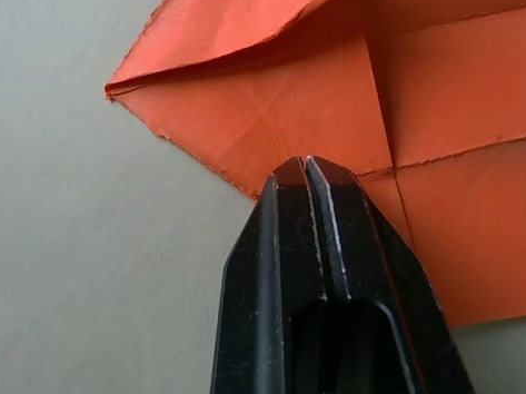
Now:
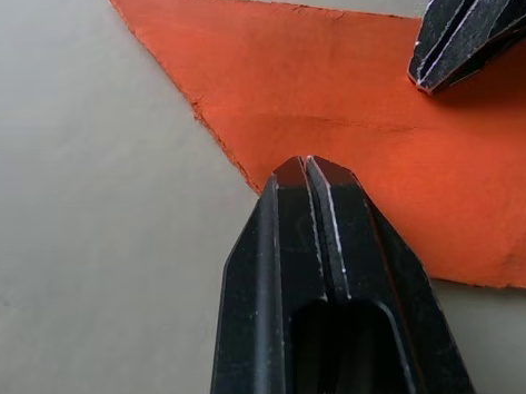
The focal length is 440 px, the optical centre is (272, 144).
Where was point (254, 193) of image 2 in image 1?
hidden
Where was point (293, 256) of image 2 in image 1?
on the gripper
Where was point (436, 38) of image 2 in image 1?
moved
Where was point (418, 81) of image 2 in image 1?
moved
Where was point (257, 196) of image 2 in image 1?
hidden
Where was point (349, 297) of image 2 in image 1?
on the gripper
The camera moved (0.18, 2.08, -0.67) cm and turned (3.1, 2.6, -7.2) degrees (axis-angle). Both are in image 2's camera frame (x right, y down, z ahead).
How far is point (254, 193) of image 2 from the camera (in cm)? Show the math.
Same point in image 1: hidden, so can't triangulate
Depth ≈ 10.2 cm
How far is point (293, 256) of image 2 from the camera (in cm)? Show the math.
Same point in image 1: it moves with the camera, so can't triangulate
Depth ≈ 6.2 cm
